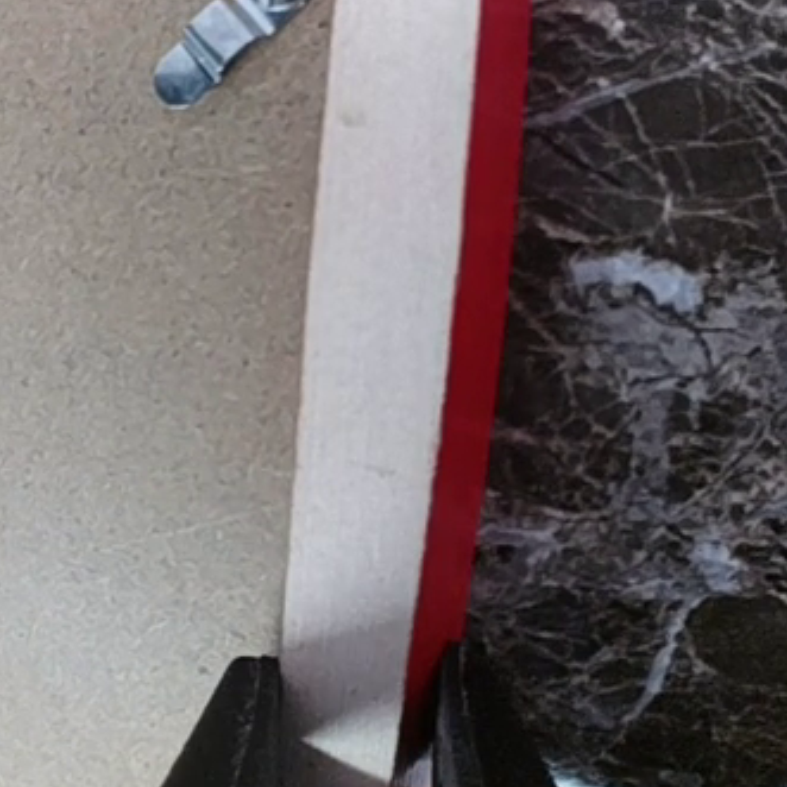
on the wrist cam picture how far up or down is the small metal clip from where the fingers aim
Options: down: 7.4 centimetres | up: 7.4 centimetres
up: 7.4 centimetres

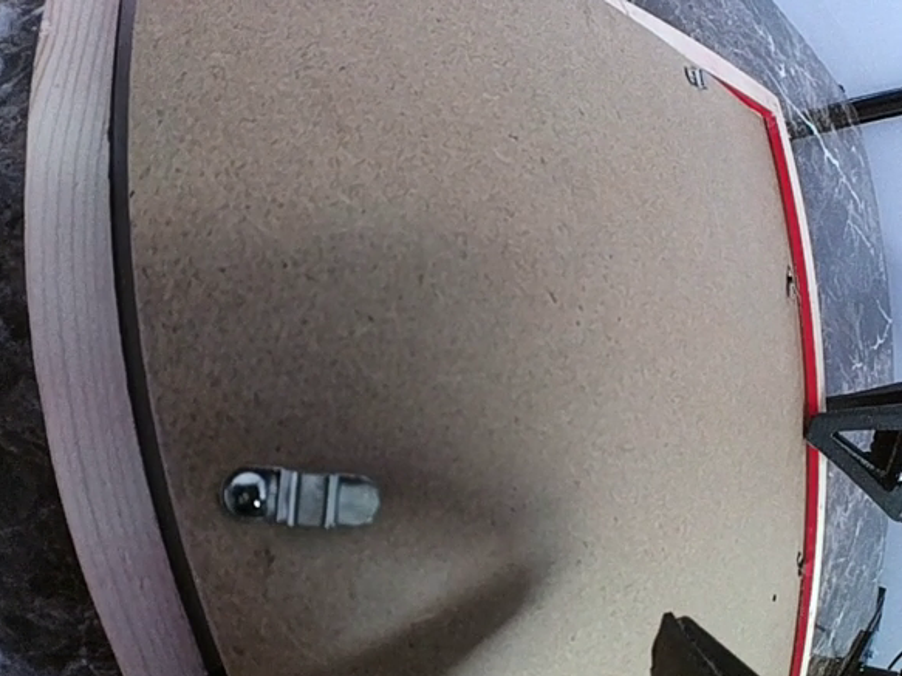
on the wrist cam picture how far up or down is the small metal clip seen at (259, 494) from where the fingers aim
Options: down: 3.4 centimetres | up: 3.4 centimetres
up: 3.4 centimetres

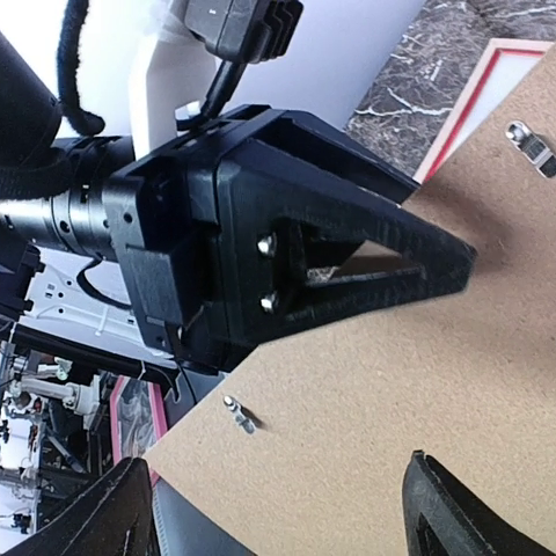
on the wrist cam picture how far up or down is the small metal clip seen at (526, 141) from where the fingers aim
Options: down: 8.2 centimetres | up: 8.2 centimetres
up: 8.2 centimetres

